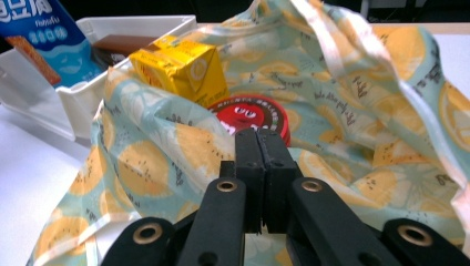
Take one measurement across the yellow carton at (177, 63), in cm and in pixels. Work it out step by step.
Real size ≈ 7.1 cm
Edges: (141, 48), (225, 83)
Size in the image = √((225 − 141)² + (83 − 48)²) = 91 px
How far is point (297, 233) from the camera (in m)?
0.07
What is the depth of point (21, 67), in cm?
40.3
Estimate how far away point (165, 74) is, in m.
0.16
